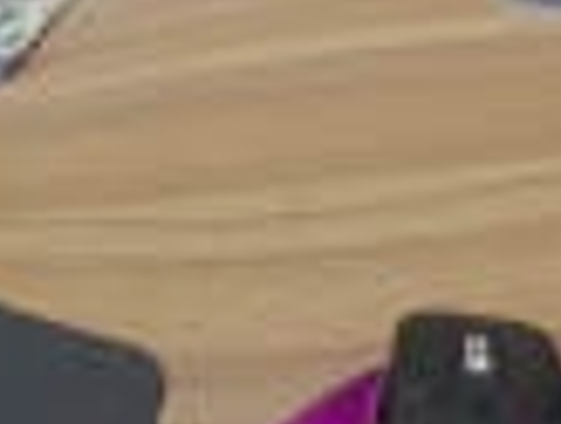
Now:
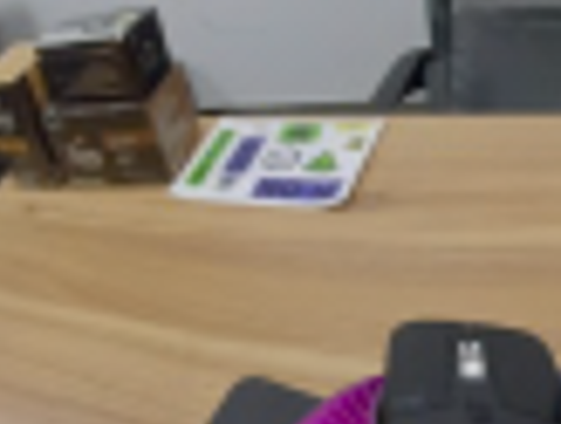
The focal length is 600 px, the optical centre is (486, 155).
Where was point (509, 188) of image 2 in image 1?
[175, 22]
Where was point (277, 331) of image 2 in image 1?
out of view
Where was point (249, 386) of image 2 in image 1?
out of view
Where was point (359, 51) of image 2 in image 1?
out of view
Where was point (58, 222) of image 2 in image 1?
out of view
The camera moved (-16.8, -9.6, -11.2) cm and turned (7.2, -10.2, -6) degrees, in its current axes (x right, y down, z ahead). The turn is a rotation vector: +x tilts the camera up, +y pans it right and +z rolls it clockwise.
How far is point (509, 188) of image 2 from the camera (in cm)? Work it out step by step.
In image 1: (175, 22)
Lens distortion: too large to triangulate
Depth by eye ≈ 55.1 cm
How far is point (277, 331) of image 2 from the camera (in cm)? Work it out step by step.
In image 1: out of view, so can't triangulate
Depth by eye ≈ 42.0 cm
